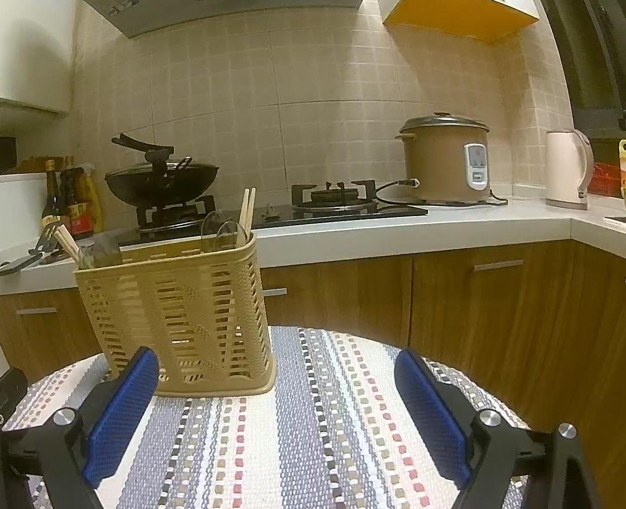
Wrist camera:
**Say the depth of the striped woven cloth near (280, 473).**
185 millimeters.

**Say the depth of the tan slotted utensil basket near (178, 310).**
248 millimeters.

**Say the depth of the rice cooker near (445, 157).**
736 millimeters.

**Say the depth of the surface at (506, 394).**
681 millimeters.

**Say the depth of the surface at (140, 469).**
177 millimeters.

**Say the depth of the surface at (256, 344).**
266 millimeters.

